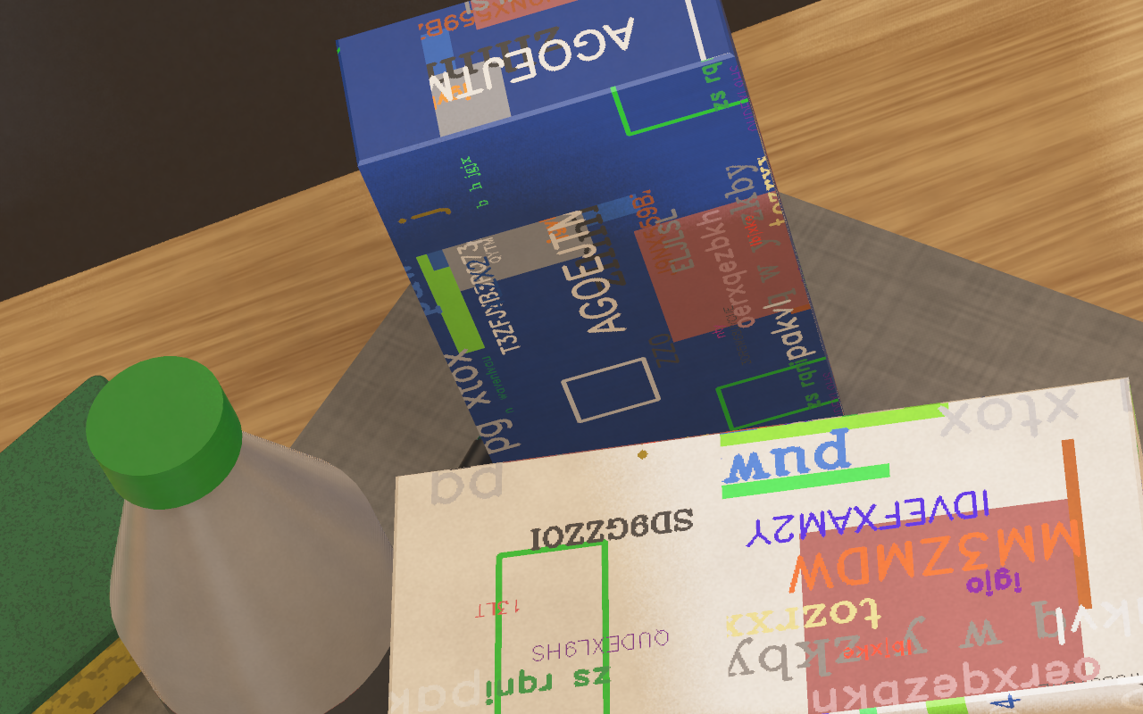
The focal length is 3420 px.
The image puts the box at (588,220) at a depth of 31 inches.
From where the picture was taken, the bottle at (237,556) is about 29 inches away.
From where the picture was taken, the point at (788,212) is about 38 inches away.
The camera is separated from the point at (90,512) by 36 inches.
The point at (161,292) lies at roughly 39 inches from the camera.
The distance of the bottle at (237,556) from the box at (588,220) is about 5 inches.
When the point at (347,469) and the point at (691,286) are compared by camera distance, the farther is the point at (347,469).
